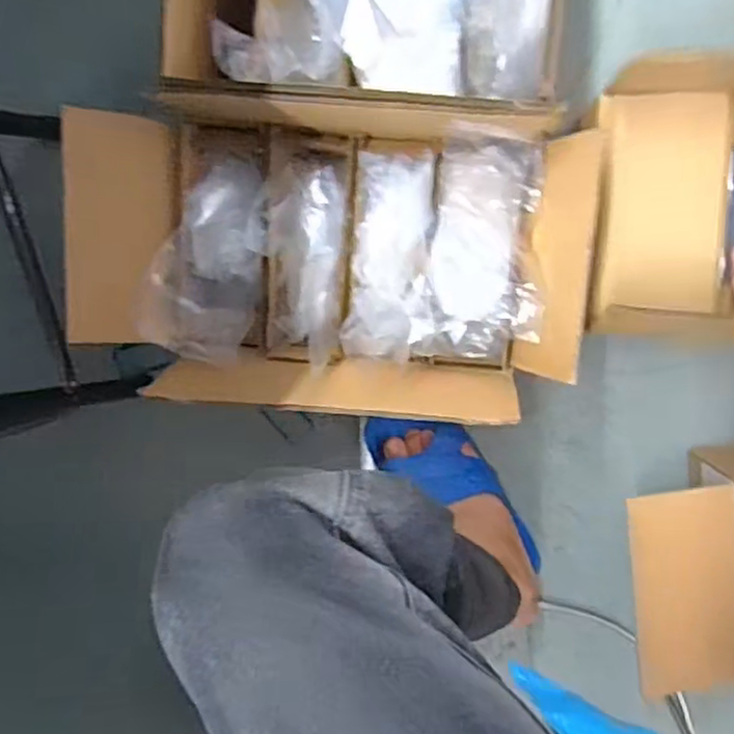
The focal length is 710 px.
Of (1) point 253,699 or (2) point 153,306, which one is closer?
(1) point 253,699

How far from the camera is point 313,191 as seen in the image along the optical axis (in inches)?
24.31

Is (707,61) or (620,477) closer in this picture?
(707,61)

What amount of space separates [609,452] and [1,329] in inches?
30.50

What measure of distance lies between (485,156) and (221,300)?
0.923 ft

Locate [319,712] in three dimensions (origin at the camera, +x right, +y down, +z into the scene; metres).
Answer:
(-0.021, 0.156, 0.317)

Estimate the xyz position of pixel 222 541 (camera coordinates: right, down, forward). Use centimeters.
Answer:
(-7.1, 8.6, 35.2)

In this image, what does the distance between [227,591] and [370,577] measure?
0.07 metres

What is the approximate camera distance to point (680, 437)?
0.78m

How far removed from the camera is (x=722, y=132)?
0.58m

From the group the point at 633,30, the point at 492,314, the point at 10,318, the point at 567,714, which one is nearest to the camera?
the point at 567,714

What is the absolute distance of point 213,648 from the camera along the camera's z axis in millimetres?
335

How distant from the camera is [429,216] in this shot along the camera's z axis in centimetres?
58.1

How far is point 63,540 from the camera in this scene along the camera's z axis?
148.8 centimetres

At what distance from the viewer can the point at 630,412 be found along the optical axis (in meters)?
0.78

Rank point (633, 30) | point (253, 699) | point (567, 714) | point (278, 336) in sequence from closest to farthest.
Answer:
point (253, 699), point (567, 714), point (278, 336), point (633, 30)

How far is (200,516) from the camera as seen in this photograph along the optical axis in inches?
14.65

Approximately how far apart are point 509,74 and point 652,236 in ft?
0.60

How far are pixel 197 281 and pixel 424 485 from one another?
1.037ft

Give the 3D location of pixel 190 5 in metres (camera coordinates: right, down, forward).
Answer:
(-0.135, -0.278, 0.569)

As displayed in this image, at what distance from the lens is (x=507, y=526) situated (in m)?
0.76

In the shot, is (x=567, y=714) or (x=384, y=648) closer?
(x=384, y=648)

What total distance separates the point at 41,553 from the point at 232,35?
1.23 meters
